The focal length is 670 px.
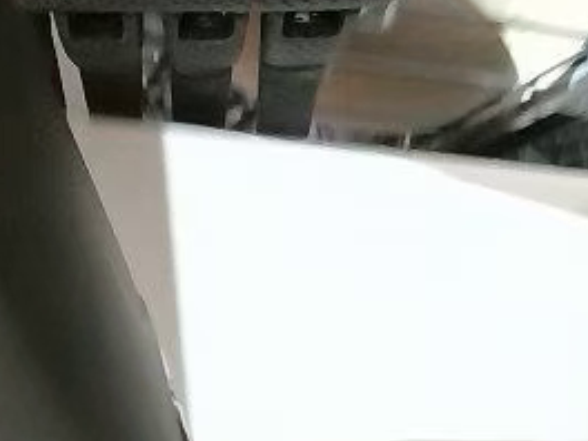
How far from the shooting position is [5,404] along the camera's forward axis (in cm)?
5.5

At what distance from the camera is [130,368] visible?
0.222 feet

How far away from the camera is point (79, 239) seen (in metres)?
0.062

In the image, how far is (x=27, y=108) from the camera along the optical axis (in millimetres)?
56

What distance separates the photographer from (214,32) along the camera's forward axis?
12.4 centimetres

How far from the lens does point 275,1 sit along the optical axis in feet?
0.288
